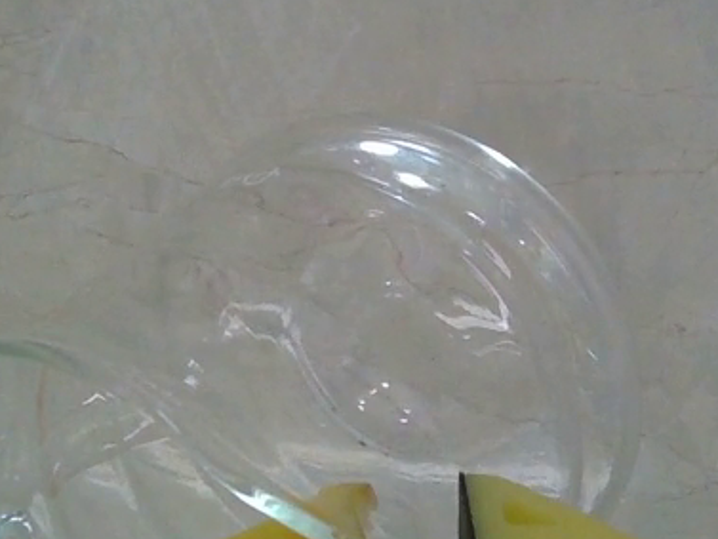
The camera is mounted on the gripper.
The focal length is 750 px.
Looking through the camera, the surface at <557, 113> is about 18 centimeters away.
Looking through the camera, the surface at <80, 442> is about 22 centimeters away.
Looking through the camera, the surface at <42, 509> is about 23 centimeters away.
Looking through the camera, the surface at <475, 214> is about 19 centimeters away.
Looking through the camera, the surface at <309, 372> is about 20 centimeters away.
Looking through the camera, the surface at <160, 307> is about 21 centimeters away.
